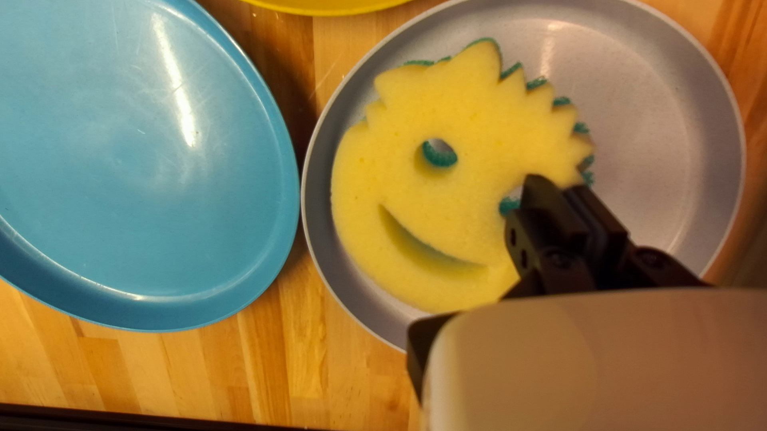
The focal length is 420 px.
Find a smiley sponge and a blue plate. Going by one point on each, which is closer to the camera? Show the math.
Smiley sponge: at (464, 129), depth ≈ 14.6 cm
Blue plate: at (150, 172), depth ≈ 27.8 cm
Depths: 14.6 < 27.8
Closer: smiley sponge
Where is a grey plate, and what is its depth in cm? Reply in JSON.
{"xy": [621, 60], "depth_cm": 22.8}
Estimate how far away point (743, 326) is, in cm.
7.1
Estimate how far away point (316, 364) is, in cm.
35.2
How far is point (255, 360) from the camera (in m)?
0.354
